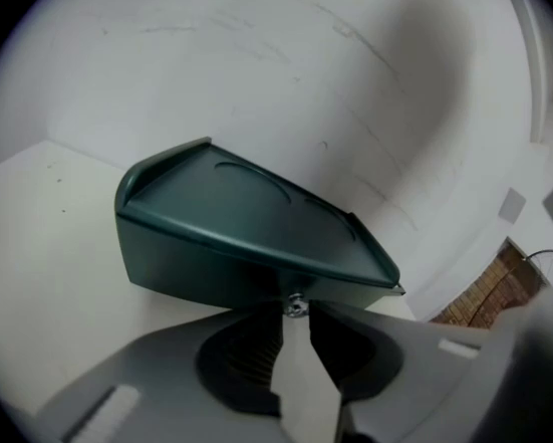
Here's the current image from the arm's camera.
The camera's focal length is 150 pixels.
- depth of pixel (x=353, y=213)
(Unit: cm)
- About 24.5 cm
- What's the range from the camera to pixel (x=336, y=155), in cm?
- About 18.6 cm
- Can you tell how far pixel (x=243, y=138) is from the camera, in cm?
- About 16.3 cm
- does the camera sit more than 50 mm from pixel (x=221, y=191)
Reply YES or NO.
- YES
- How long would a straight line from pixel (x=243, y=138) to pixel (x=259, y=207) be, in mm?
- About 97 mm
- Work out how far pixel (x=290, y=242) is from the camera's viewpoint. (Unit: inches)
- About 4.3 in
